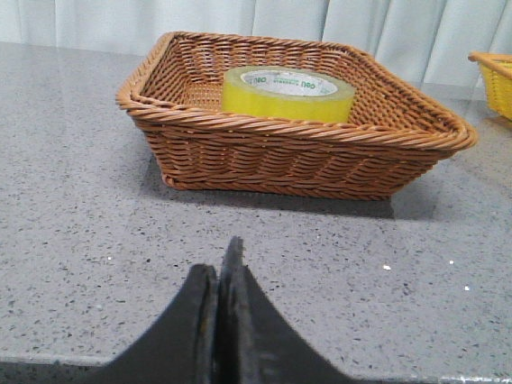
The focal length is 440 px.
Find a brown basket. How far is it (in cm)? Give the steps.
Location: (296, 158)
Edges: (120, 107), (470, 126)
Span in the image = √((470 - 120)² + (126 - 107)²) = 351 px
Physical span ≈ 23.4 cm
Depth = focal length × physical span / span in the image = 440 × 23.4 / 351 = 29.3 cm
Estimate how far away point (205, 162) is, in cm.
30.3
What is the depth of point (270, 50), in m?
0.571
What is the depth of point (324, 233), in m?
0.290
